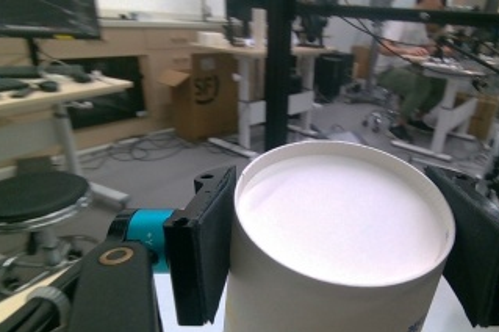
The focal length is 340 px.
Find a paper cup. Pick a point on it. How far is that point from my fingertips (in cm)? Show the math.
Where the fingertips would meet: pixel (329, 210), depth ≈ 11.4 cm
Paper cup: pixel (344, 223), depth ≈ 9.0 cm
Forward = object depth - fingertip depth = 9.0 - 11.4 = -2.4 cm
Right of the fingertips ≈ 0.2 cm
Down from the fingertips ≈ 0.2 cm
Total distance = sqrt(forward^2 + right^2 + down^2) = sqrt((-2.4)^2 + 0.2^2 + 0.2^2) = 2.4 cm
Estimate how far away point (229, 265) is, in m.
0.09
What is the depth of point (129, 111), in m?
2.63
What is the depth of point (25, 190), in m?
1.05
